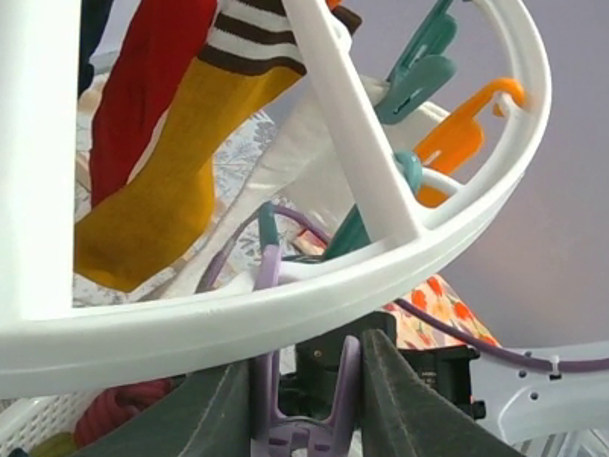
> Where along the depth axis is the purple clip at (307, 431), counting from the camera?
5.2 in
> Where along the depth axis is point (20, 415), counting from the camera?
17.3 in
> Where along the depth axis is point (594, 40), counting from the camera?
28.6 in
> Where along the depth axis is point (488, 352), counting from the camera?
18.7 in
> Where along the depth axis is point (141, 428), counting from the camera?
3.5 in
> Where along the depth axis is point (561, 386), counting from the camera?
17.4 in
